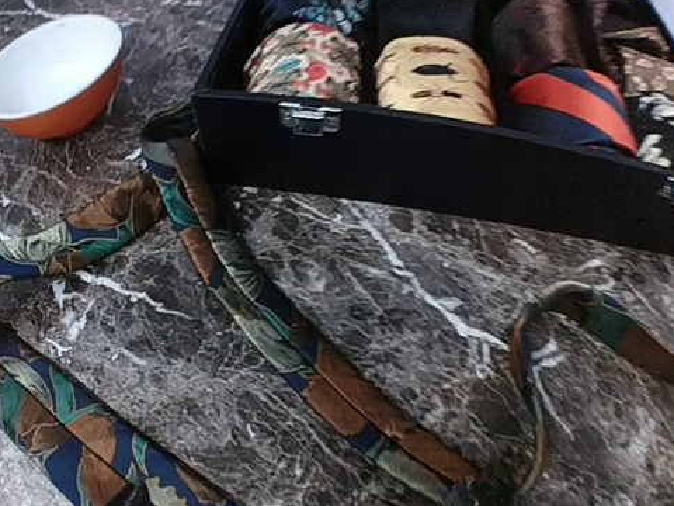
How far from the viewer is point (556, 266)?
28.4cm

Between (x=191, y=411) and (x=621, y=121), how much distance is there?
287 millimetres

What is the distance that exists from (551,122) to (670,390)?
0.592ft

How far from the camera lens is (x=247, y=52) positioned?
291 millimetres

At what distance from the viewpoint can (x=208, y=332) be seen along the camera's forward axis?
0.817 feet

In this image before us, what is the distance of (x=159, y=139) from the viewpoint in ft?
0.881

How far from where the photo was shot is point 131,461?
207 millimetres

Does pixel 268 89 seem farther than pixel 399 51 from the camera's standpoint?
No

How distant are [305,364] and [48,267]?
158mm

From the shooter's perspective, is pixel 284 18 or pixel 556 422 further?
pixel 284 18

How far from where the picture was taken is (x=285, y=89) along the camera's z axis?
242mm

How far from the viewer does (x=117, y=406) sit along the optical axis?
22.4 centimetres

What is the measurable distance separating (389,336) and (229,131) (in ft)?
0.466

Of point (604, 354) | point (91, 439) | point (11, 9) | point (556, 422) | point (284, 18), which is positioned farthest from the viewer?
point (11, 9)

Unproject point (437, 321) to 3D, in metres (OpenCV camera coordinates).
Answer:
(0.056, 0.037, 0.261)

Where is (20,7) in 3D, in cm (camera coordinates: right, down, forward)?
(-36.0, -28.9, 42.2)

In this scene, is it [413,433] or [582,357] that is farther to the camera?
[582,357]

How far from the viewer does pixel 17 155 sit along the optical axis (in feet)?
1.003

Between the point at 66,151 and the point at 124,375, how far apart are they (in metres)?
0.182

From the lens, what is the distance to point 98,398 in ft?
0.741

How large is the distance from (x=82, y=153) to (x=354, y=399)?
25.3 cm

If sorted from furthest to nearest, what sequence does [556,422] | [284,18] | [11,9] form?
[11,9], [284,18], [556,422]

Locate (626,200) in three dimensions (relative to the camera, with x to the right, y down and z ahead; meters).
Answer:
(0.177, -0.032, 0.256)
